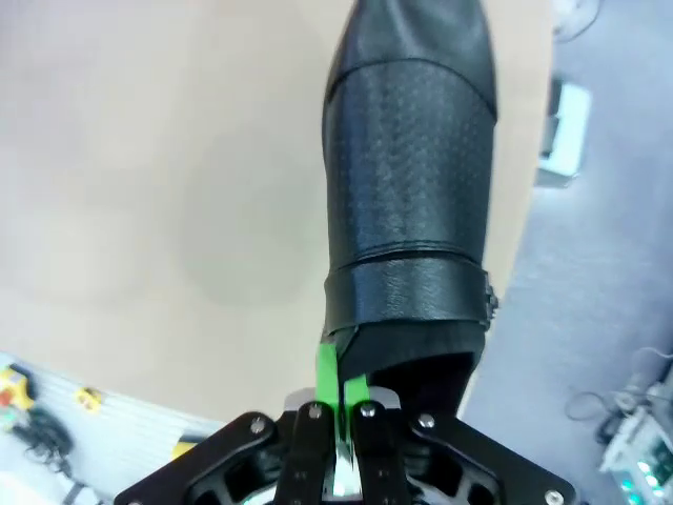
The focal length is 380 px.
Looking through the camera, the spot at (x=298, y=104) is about eleven inches away.
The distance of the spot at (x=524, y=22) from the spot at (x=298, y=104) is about eight inches.
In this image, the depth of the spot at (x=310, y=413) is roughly four inches.
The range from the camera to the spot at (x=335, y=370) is five inches.
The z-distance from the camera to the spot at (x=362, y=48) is five inches.
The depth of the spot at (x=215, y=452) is three inches.
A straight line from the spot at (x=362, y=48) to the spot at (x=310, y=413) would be five inches long.
